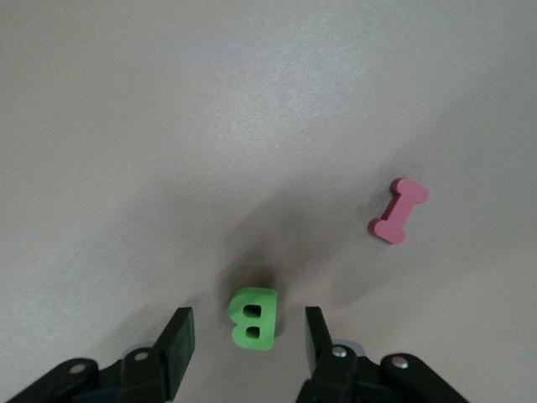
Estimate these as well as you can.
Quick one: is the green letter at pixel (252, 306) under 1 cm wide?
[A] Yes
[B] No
B
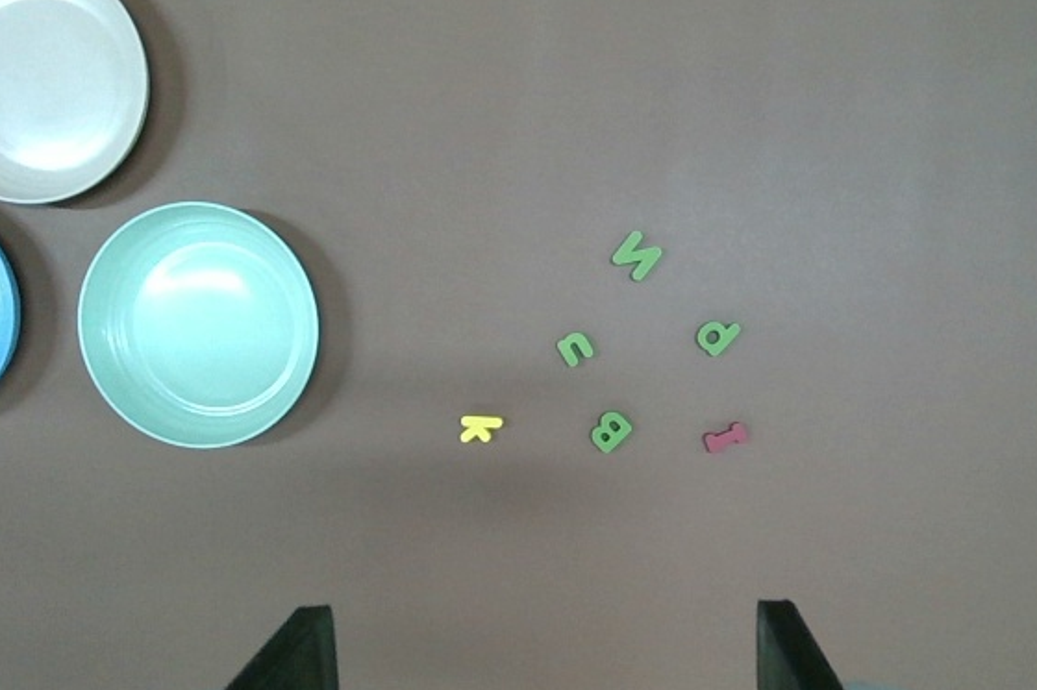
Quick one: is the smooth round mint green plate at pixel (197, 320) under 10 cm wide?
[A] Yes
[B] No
B
